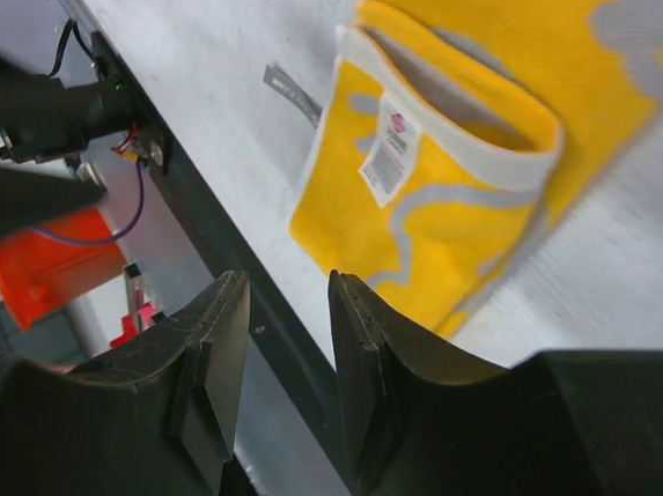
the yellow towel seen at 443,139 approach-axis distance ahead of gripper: 0.06 m.
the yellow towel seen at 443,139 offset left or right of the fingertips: Right 0.06 m.
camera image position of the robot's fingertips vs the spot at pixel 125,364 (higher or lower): Higher.
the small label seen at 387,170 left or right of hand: Right.
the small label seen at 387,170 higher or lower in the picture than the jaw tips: Higher.
